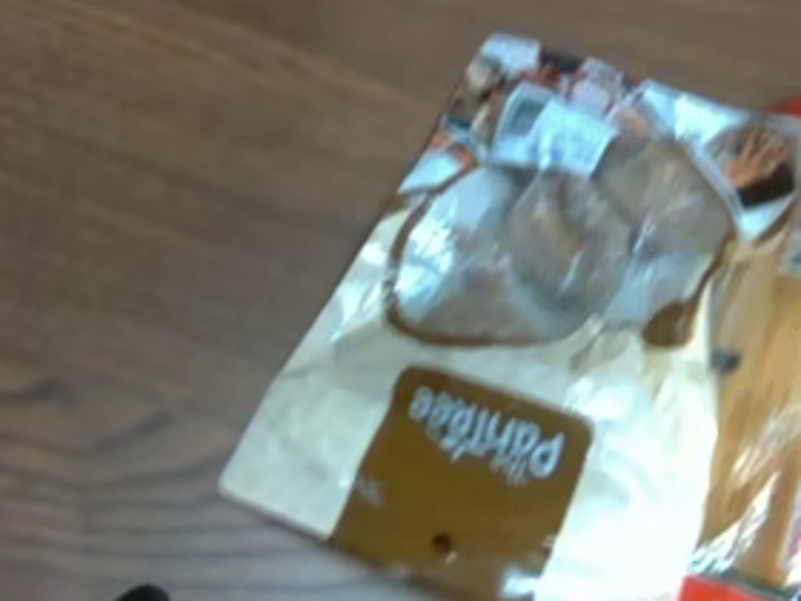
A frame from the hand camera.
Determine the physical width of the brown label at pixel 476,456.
6.7 centimetres
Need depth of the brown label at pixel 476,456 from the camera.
30.6 centimetres
